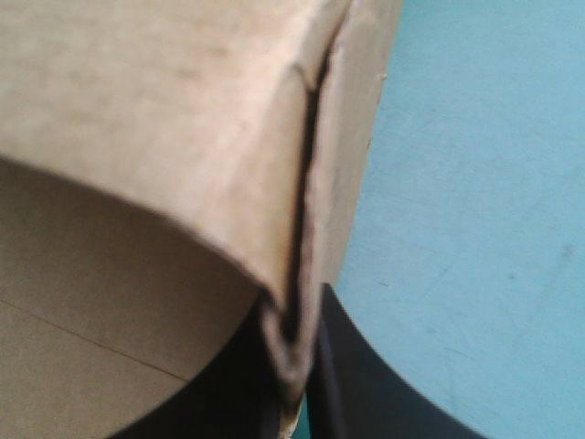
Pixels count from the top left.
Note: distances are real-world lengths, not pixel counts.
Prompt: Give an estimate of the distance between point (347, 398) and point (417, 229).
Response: 216 millimeters

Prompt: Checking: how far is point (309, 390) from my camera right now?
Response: 99 millimeters

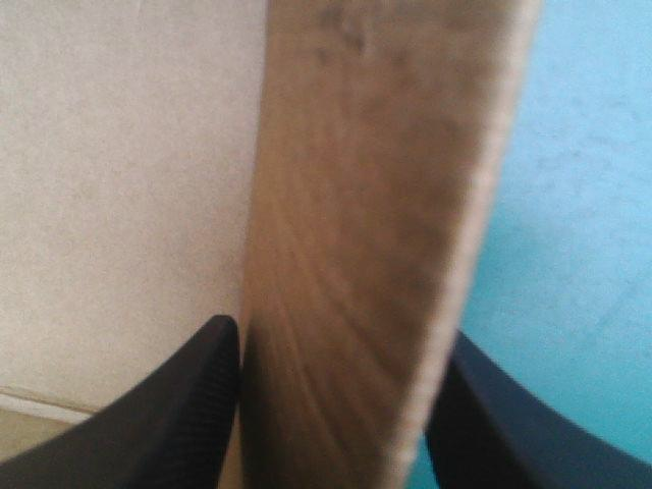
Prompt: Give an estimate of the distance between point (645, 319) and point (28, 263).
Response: 185 millimeters

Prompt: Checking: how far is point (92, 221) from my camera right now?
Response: 154 millimeters

